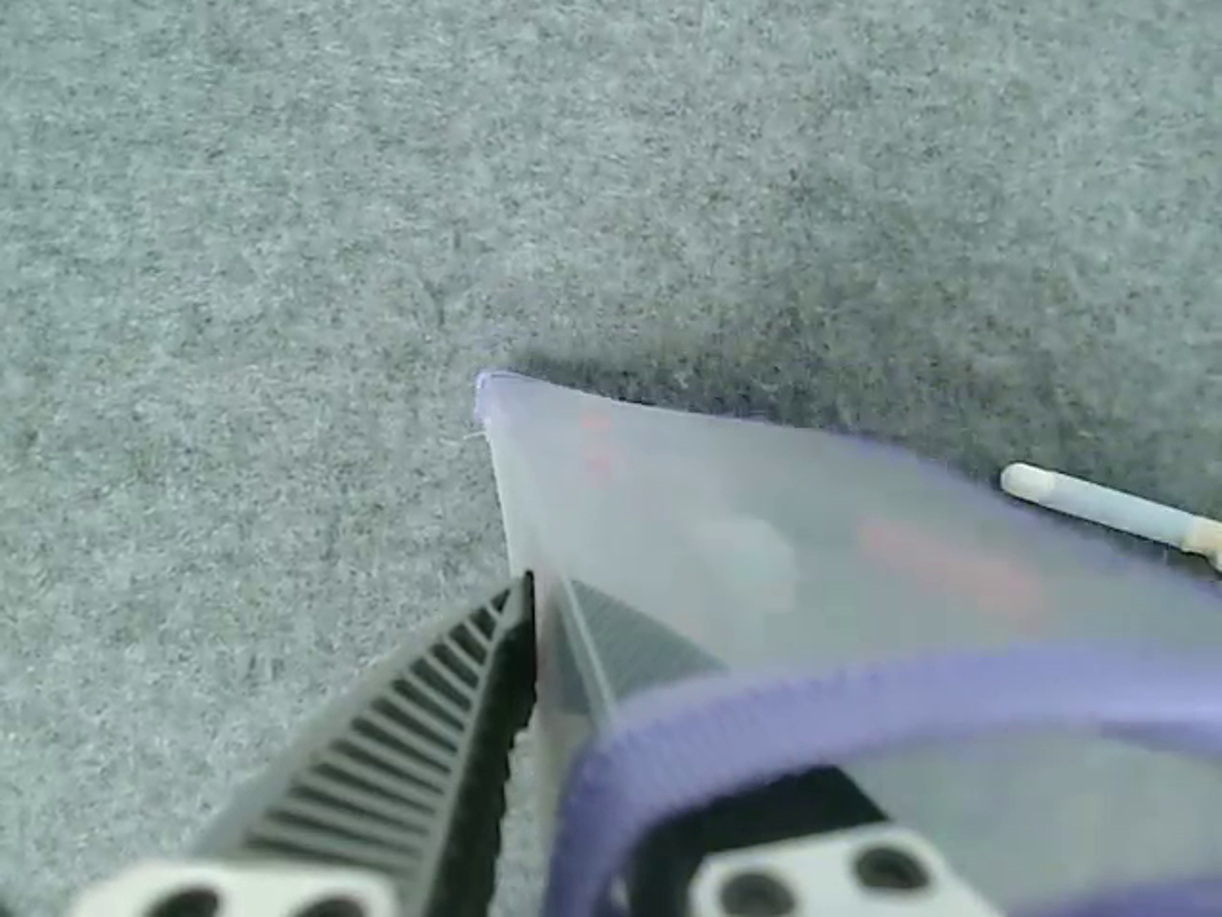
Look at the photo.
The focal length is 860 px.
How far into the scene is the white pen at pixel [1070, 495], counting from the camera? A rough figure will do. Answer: Looks like 293mm.
